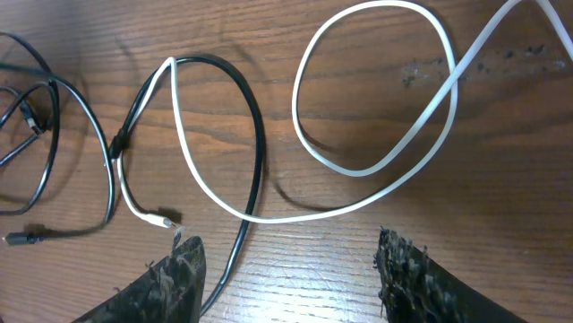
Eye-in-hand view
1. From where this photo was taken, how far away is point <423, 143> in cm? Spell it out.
seventeen centimetres
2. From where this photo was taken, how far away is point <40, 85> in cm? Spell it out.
twenty-seven centimetres
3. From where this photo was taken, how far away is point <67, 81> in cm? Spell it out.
twenty-four centimetres
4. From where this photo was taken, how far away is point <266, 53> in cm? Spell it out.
twenty-one centimetres
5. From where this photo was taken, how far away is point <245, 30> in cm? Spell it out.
twenty-one centimetres
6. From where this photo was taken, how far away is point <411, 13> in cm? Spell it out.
eighteen centimetres
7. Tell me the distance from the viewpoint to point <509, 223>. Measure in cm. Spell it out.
fifteen centimetres
